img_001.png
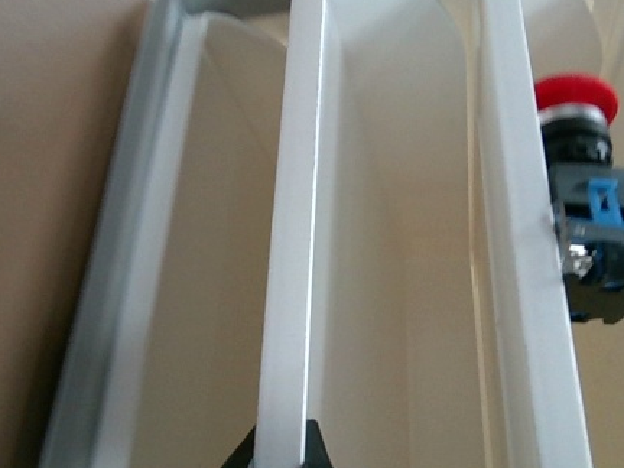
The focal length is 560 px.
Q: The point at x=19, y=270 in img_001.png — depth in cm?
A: 17.5 cm.
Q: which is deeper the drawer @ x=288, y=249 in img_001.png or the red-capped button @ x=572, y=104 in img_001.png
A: The red-capped button.
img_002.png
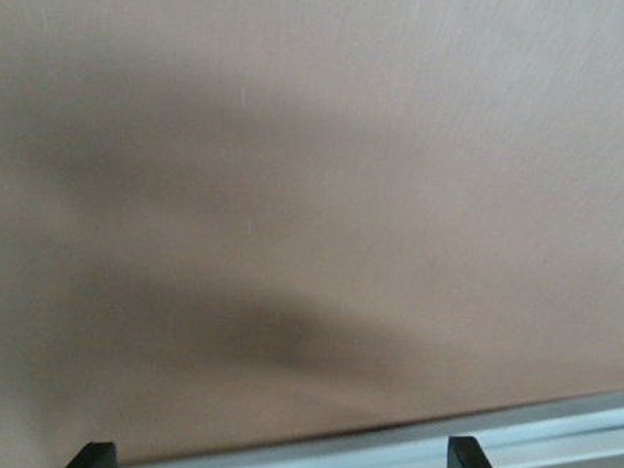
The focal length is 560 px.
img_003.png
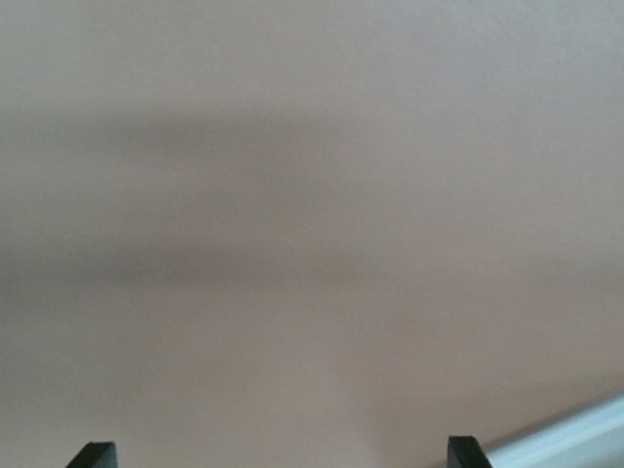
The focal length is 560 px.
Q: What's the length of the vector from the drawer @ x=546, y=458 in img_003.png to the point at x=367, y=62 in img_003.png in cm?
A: 35.6 cm.
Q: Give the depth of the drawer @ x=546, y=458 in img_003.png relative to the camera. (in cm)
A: 46.5 cm.
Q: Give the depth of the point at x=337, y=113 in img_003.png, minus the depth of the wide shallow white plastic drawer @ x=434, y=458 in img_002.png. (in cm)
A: 18.7 cm.
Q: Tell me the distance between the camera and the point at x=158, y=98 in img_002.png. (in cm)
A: 19.0 cm.
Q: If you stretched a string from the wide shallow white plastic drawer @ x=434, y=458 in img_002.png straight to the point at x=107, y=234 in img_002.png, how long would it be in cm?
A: 15.1 cm.
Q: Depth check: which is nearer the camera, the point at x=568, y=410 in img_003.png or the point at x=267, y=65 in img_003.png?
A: The point at x=267, y=65 in img_003.png.
